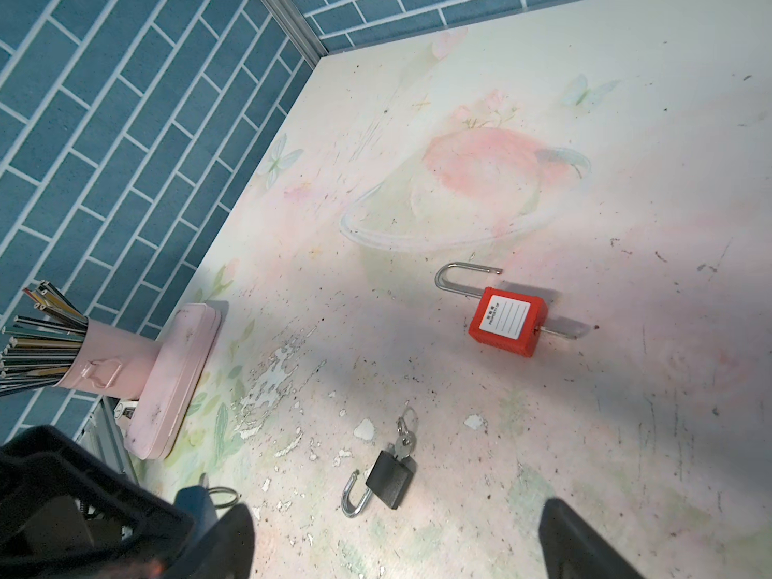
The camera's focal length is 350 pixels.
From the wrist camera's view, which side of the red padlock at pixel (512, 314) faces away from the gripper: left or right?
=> right
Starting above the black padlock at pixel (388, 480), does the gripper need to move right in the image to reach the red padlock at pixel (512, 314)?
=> yes
